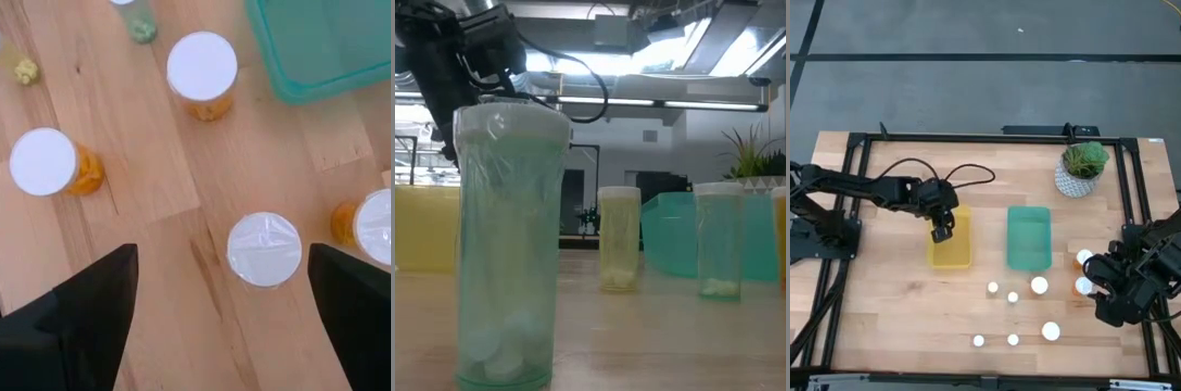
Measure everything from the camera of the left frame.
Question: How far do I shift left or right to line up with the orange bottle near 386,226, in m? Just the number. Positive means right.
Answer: +0.10

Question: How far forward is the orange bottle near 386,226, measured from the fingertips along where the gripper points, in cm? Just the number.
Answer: 9

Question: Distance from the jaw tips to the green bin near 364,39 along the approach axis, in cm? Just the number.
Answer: 21

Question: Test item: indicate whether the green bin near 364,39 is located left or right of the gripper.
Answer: right

